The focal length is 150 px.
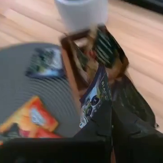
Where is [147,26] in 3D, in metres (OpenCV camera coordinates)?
(0.125, -0.106, 0.268)

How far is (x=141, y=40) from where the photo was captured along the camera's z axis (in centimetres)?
25.8

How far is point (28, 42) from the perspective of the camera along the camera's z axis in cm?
30.9

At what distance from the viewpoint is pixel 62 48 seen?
22.2 centimetres

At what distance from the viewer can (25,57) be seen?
0.293 m

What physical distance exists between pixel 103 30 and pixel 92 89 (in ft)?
0.275

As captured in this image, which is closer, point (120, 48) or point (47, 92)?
point (120, 48)

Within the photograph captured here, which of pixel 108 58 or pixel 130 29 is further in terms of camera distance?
pixel 130 29

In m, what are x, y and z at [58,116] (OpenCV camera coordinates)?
(-0.035, 0.054, 0.234)

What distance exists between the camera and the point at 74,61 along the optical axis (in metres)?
0.208

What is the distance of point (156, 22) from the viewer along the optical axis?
26.7cm

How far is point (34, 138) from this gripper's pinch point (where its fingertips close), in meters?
0.078

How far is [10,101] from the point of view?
0.858ft

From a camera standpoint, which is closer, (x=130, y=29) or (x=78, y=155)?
(x=78, y=155)

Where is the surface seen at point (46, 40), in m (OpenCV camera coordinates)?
(-0.068, -0.083, 0.301)

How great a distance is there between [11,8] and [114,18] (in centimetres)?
24.5

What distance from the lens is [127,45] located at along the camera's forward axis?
0.855 feet

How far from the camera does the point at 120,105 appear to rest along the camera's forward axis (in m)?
0.093

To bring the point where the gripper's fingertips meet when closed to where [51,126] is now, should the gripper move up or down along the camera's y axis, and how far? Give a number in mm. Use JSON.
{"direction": "down", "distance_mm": 49}

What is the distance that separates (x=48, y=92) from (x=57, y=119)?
0.159 feet

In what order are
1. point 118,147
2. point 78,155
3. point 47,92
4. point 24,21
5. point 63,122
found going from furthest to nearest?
point 24,21 > point 47,92 > point 63,122 > point 118,147 > point 78,155

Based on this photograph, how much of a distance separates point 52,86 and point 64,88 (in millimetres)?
22

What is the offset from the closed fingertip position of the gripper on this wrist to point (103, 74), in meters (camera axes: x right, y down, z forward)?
(-0.001, -0.026, 0.029)

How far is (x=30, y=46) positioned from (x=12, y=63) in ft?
0.150

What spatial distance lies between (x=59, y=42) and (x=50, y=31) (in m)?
0.037

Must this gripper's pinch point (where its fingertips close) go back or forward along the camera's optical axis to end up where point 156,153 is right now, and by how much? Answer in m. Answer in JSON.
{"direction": "back", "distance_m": 0.068}

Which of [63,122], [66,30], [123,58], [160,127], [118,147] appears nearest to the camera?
[118,147]
